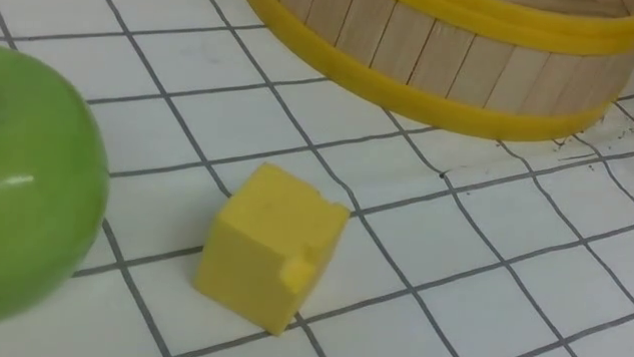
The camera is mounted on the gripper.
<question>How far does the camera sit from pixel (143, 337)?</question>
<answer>0.285 m.</answer>
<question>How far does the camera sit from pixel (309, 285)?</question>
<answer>0.300 m.</answer>
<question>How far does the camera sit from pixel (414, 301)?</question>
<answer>0.331 m.</answer>
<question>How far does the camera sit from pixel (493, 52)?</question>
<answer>0.380 m.</answer>
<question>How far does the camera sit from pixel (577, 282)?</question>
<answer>0.364 m.</answer>
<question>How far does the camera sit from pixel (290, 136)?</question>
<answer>0.376 m.</answer>
